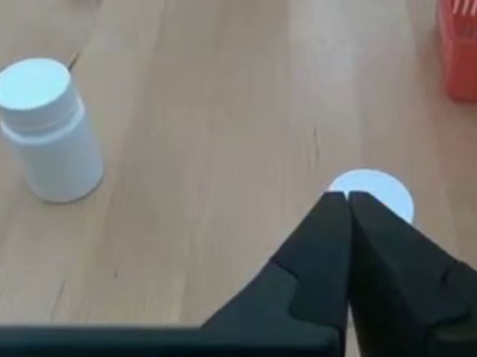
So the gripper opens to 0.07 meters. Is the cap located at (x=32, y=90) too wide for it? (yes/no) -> no
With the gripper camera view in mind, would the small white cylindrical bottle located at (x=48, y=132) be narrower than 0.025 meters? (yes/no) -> no
